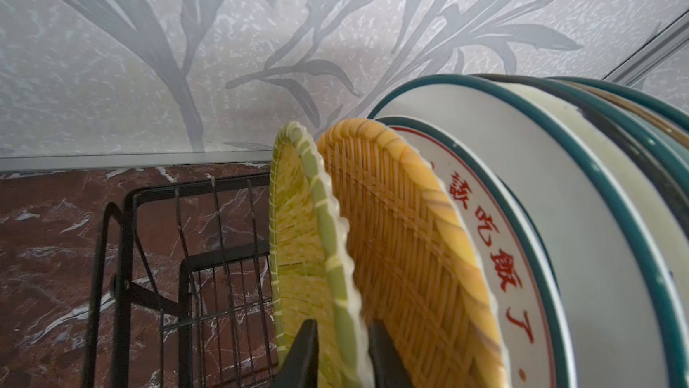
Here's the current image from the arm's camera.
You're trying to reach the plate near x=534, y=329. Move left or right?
Right.
